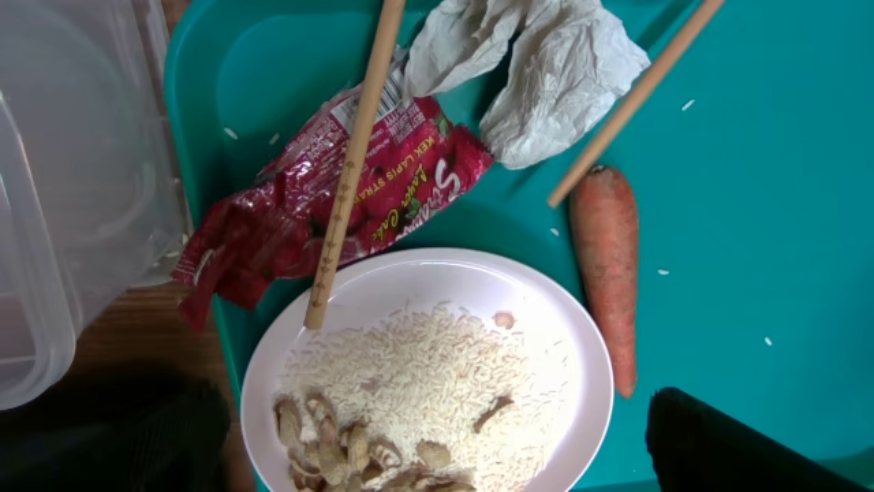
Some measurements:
Prompt: How far away along the pointing direction is the white tissue at pixel (578, 62) from the gripper fingertips? Answer in cm.
Response: 7.7cm

Prompt: How far away along the pointing direction is the carrot at pixel (605, 226) from the gripper fingertips? Answer in cm.
Response: 10.6cm

Prompt: which direction should the robot hand go, and how much, to face the white tissue at pixel (578, 62) straight on
Answer in cm.
Response: Right by 4.4cm, up by 6.3cm

Prompt: What's the lateral misalignment of the carrot at pixel (605, 226) relative to the jaws? Answer in cm.
Response: Right by 7.3cm

